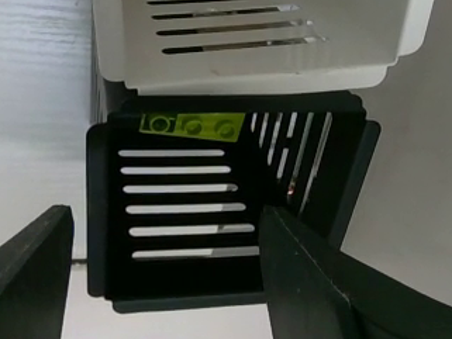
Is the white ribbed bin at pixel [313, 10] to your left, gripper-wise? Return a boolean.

false

